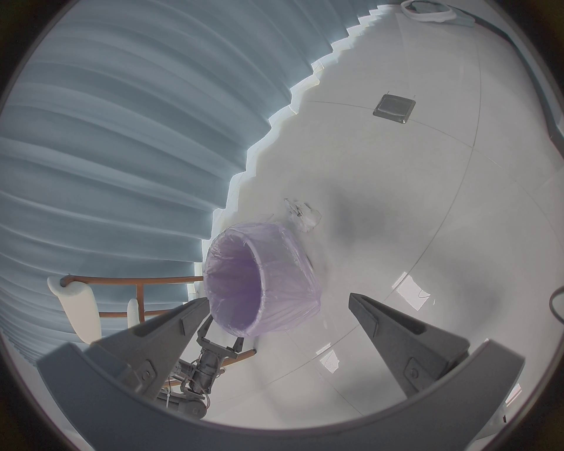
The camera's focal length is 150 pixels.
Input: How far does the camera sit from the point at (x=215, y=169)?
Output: 687 mm.
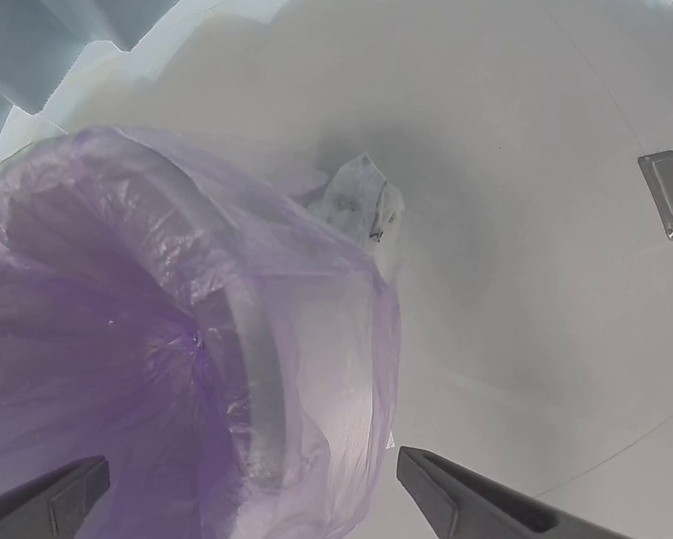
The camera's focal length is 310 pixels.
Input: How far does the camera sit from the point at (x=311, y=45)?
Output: 394 mm.
